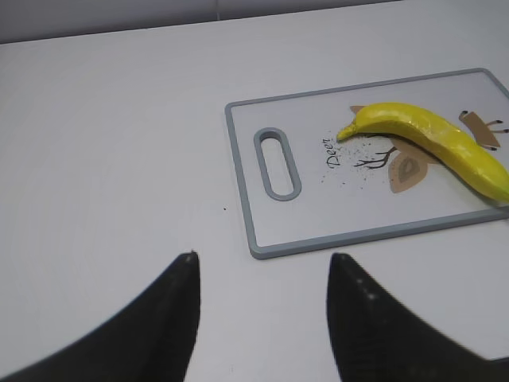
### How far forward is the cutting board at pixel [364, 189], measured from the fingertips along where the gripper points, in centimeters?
28

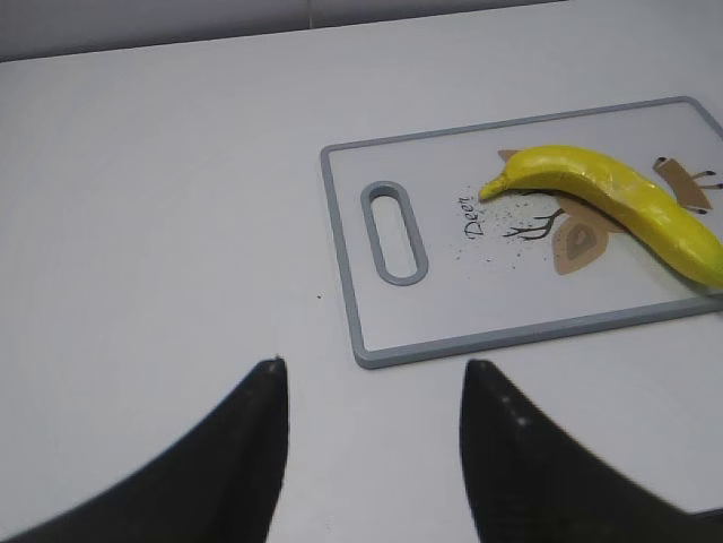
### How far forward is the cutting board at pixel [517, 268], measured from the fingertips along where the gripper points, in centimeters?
28

